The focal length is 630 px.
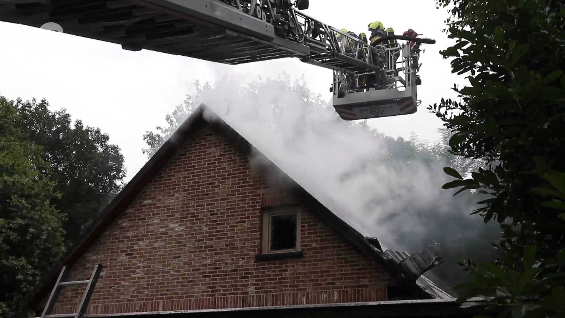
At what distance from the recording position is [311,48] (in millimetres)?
9609

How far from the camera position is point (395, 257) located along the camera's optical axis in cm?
821

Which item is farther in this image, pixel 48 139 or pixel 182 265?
pixel 48 139

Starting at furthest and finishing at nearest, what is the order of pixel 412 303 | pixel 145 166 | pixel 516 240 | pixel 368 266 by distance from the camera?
pixel 145 166 → pixel 368 266 → pixel 412 303 → pixel 516 240

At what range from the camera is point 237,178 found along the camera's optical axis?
9.49 meters

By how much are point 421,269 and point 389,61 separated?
523 centimetres

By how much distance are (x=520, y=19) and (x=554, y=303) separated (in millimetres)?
1476

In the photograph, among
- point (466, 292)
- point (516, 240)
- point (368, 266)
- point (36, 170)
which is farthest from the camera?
point (36, 170)

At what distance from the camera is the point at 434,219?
20.7 metres

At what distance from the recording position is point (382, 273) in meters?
7.98

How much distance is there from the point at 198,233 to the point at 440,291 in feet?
12.0

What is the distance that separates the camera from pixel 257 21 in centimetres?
728

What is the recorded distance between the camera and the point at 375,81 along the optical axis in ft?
39.4

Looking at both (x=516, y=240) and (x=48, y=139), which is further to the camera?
(x=48, y=139)

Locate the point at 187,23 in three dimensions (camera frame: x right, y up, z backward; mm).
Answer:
(-981, 1389, -6426)

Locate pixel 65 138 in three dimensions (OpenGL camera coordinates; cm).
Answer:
(-1031, 97, -2977)

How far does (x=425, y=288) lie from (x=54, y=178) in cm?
2377

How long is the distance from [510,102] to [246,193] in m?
6.67

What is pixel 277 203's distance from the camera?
358 inches

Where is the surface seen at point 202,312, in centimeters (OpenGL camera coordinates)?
(-95, -182, -745)

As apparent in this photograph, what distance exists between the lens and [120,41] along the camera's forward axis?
653 centimetres

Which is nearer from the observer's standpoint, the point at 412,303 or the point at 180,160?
the point at 412,303

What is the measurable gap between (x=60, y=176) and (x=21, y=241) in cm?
778
